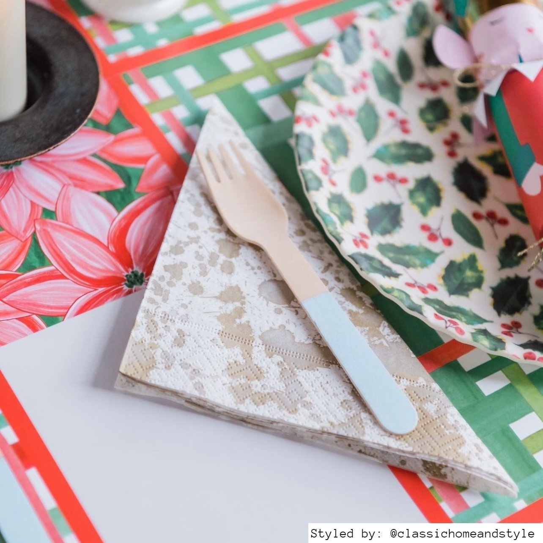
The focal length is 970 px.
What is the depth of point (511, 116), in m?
0.482
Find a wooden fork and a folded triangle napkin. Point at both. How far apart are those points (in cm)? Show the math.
Wooden fork: at (304, 283), depth ~ 43.6 cm
Folded triangle napkin: at (276, 344), depth ~ 42.7 cm
Difference in the image plane ~ 3.0 cm
Depth difference = 43.6 - 42.7 = 0.9 cm
Total distance = sqrt(difference in the image plane**2 + depth difference**2) = sqrt(3.0**2 + 0.9**2) = 3.1 cm
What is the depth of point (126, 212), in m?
0.468
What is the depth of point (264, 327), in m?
0.430
